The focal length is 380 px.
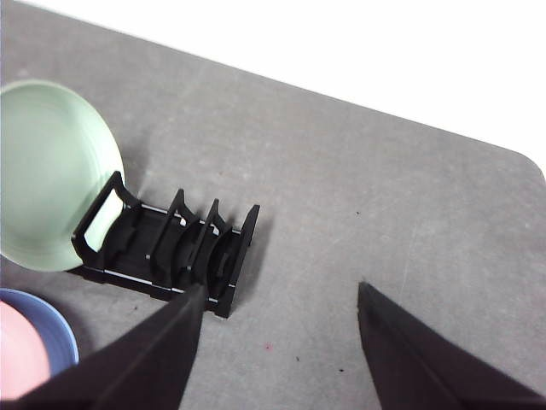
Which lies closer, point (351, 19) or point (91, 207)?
point (91, 207)

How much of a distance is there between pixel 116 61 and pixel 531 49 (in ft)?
2.411

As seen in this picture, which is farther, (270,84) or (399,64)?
(270,84)

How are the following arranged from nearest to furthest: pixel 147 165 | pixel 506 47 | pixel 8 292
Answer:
pixel 8 292
pixel 147 165
pixel 506 47

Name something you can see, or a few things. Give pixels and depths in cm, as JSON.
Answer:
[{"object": "grey table", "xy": [384, 206], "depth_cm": 63.0}]

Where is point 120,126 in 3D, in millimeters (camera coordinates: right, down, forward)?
(-252, -122, 612)

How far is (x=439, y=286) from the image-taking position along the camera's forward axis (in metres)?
0.554

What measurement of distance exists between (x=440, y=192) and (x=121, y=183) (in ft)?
1.711

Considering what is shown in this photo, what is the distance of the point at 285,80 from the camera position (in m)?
0.793

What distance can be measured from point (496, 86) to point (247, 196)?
20.36 inches

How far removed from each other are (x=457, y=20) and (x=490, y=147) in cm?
28.1

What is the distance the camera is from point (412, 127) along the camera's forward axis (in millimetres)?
788

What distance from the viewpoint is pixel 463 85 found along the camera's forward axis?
733 mm

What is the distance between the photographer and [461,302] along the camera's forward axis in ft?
1.786

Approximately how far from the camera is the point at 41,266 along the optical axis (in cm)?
39.1

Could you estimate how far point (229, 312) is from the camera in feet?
1.465

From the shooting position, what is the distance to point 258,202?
0.578 m

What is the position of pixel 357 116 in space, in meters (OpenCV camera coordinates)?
(0.156, -0.175, 0.771)
